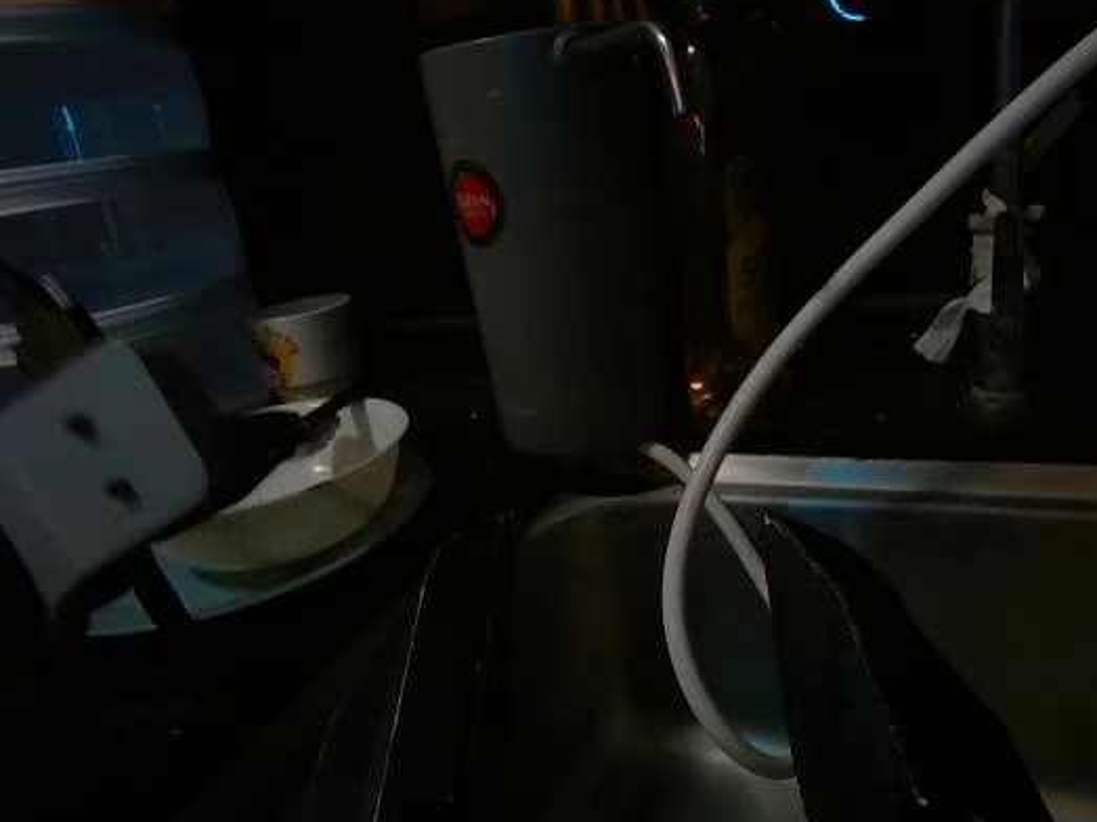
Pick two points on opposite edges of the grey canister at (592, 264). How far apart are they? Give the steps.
Real size ≈ 23.9 cm
Opposite edges: (541, 31), (632, 446)
Size in the image = √((632 - 541)² + (446 - 31)²) = 425 px
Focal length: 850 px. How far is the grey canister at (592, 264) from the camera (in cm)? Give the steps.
Distance from the camera = focal length · real size / size in the image = 850 · 23.9 / 425 = 47.8 cm
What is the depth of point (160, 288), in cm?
63.3
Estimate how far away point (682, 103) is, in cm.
34.6
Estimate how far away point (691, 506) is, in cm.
40.2
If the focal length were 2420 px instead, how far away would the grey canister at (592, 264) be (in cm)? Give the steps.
Distance from the camera = focal length · real size / size in the image = 2420 · 23.9 / 425 = 136.1 cm
